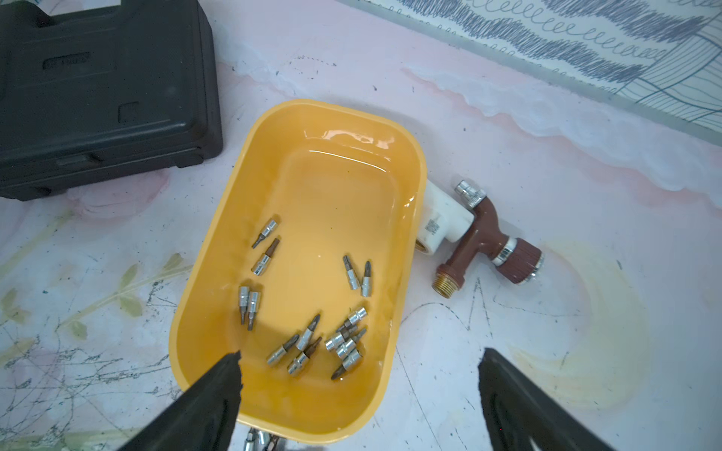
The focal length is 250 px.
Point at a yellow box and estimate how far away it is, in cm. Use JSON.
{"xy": [329, 171], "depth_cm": 28.6}
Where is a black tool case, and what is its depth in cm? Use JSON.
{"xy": [109, 83], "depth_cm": 23.9}
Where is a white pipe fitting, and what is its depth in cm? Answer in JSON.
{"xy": [447, 220], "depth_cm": 24.1}
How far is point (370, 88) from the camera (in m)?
0.321
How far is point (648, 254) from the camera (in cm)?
27.3
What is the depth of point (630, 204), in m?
0.287
